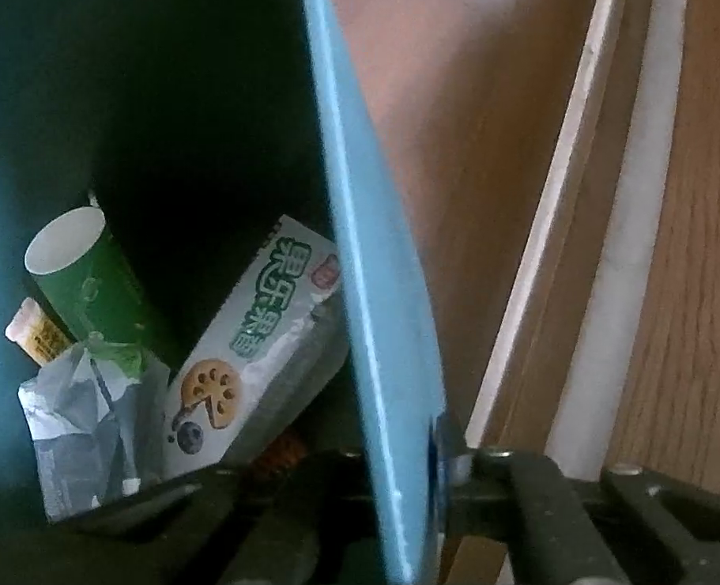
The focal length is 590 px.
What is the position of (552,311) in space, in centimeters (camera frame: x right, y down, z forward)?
(14.4, 1.4, 43.1)

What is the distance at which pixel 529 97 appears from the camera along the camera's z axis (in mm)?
526

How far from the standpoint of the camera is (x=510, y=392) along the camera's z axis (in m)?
0.422

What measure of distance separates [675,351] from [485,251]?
226 millimetres

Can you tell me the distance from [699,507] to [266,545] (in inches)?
2.29

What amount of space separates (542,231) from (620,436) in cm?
24.0

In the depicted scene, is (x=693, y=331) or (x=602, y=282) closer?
(x=693, y=331)

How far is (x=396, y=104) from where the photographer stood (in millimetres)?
475

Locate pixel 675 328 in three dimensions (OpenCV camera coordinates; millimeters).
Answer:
(156, 19, 267)

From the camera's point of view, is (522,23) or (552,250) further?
(522,23)

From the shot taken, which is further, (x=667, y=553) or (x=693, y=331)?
(x=693, y=331)

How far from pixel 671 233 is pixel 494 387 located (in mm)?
184

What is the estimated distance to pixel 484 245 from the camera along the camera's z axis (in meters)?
0.473

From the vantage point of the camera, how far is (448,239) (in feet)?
1.515

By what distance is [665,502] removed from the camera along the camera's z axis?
7.4 centimetres

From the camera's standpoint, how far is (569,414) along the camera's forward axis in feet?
1.297

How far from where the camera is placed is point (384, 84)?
18.72 inches

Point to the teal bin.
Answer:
(43, 66)
